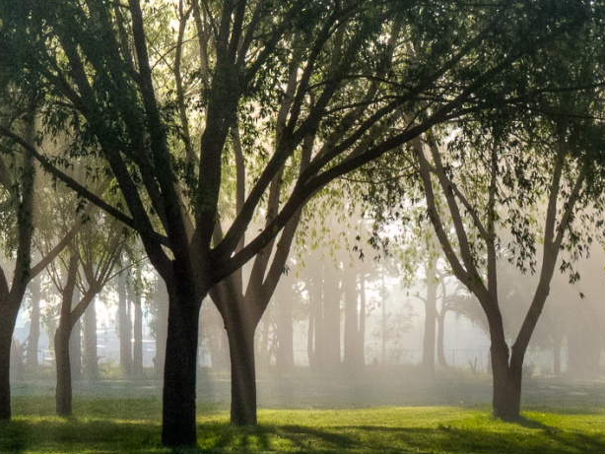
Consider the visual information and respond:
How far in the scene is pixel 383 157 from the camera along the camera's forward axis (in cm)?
2487

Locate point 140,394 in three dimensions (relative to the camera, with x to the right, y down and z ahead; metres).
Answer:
(-7.35, 7.60, 48.80)

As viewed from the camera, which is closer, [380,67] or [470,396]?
[380,67]

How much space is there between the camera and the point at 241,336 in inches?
1033

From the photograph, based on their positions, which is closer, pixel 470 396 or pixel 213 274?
pixel 213 274

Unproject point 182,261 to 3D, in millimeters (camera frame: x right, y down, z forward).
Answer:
(-2310, 666, 20818)

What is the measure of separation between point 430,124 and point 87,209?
1202cm

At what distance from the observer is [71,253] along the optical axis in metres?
32.0

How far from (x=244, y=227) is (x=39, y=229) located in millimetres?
10720

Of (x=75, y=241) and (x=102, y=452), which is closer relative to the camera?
(x=102, y=452)

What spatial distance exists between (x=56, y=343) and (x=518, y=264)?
1682 cm

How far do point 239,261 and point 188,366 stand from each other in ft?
7.81

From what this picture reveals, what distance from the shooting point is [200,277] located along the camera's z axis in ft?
70.2

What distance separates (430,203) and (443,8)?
9978mm

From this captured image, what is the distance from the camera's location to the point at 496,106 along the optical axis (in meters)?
19.9

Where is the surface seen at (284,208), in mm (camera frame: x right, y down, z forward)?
(-362, -364, 21122)

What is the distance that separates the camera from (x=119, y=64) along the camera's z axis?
17.3m

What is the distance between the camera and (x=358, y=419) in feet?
109

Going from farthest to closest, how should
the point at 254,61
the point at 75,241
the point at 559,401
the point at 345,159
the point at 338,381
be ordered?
1. the point at 338,381
2. the point at 559,401
3. the point at 75,241
4. the point at 345,159
5. the point at 254,61

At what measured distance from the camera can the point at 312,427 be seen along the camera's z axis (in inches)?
1061

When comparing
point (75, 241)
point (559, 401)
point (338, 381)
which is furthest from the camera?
point (338, 381)

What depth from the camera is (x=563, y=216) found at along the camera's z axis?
948 inches

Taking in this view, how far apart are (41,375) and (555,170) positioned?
2240 inches
